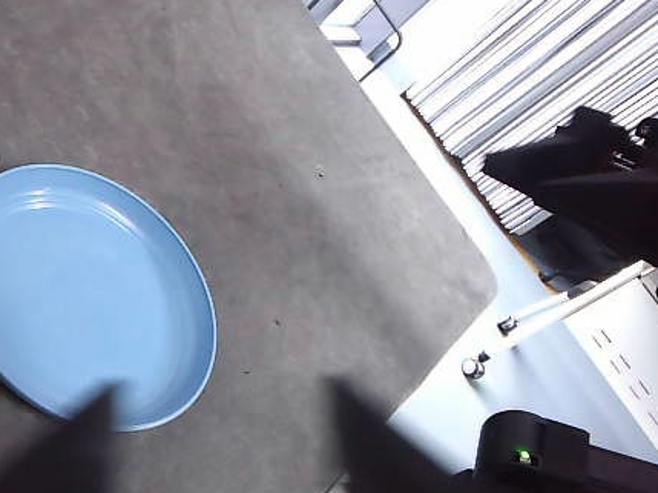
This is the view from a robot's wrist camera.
(1) What is the remaining forward travel for the fingers to reach the blue plate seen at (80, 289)?
Solution: Approximately 33.2 centimeters
(2) Which way should the end effector shift to line up with the blue plate, left or right?
Solution: Left
